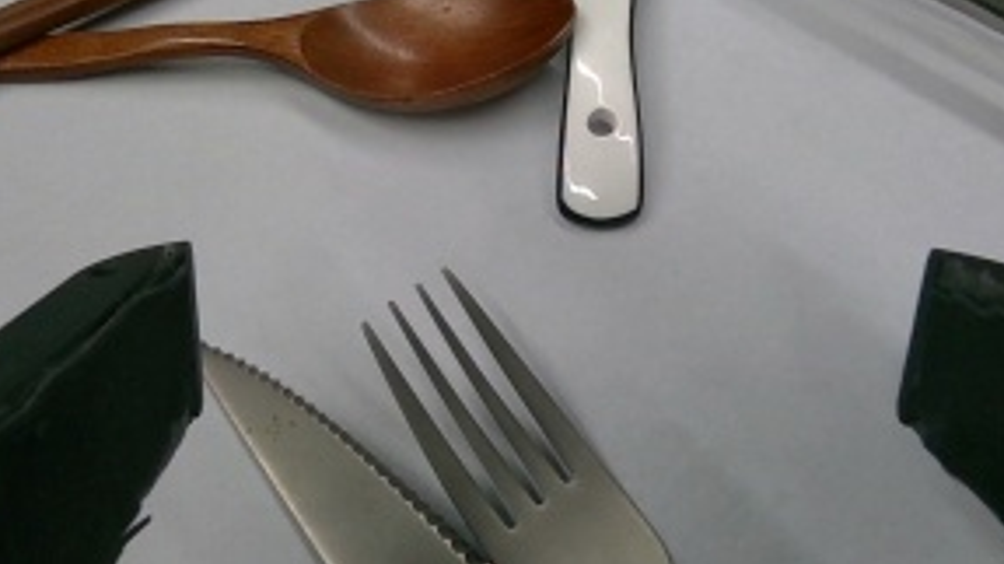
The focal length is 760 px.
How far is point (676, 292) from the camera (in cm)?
14.3
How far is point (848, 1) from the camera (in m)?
0.19
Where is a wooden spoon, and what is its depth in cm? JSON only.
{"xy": [428, 47], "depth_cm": 17.2}
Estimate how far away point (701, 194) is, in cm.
15.7
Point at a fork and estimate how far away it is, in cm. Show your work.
Location: (571, 544)
Endpoints: (464, 518), (578, 431)
Apparent size = sqrt((578 - 464)^2 + (518 - 431)^2) = 143 px
True size ≈ 2.3 cm
Depth = focal length * true size / apparent size = 760 * 2.3 / 143 = 12.2 cm
